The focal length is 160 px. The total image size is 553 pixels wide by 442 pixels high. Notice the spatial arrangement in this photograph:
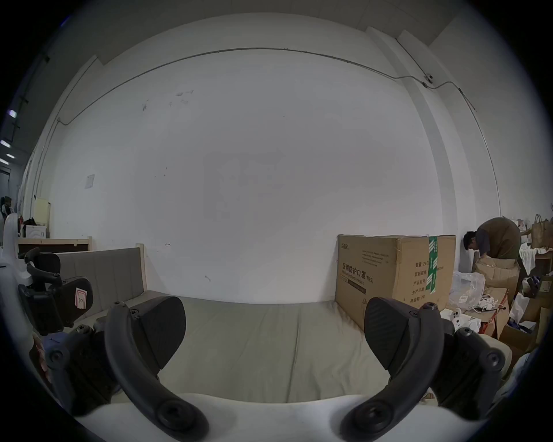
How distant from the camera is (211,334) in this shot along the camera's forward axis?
62.6 cm

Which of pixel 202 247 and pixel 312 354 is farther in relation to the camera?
pixel 202 247

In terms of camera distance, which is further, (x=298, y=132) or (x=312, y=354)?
(x=298, y=132)

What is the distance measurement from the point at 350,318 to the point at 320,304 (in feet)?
0.892

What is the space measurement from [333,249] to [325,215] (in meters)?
0.249

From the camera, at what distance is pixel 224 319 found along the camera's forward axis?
785 millimetres

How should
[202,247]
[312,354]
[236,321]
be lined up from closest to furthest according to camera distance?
1. [312,354]
2. [236,321]
3. [202,247]

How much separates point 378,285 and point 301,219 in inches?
25.52

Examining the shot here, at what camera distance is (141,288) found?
923 mm

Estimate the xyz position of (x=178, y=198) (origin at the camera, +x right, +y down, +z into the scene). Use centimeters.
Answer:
(-73.8, -17.3, 108.0)

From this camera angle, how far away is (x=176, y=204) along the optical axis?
3.533 ft

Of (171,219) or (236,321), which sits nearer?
(236,321)

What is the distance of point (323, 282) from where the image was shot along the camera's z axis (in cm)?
108.5

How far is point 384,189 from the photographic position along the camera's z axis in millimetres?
1131

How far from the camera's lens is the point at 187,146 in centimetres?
110.7

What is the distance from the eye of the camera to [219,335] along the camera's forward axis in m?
0.626

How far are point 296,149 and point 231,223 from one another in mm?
711

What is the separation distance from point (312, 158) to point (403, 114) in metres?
1.354

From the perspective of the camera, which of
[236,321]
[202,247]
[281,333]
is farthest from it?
[202,247]

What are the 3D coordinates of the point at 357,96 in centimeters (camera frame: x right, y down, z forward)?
(80.4, -124.0, 118.4)

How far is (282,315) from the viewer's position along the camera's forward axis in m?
0.883

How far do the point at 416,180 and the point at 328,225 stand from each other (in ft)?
3.391

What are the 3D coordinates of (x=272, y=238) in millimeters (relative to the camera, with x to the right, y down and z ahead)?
(-25, 115, 1089)
